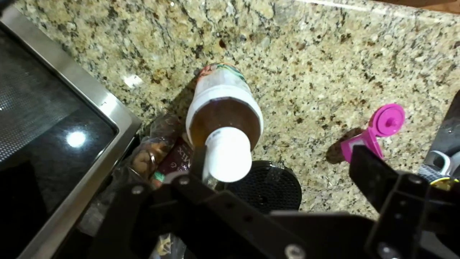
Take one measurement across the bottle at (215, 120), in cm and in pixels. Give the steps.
Physical span ≈ 6.3 cm
Opposite edges: (188, 112), (261, 133)
Apparent span = √((261 − 188)² + (133 − 112)²) = 76 px
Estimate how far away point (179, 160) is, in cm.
31.3
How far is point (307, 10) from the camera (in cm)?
32.9
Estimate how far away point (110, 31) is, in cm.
32.2
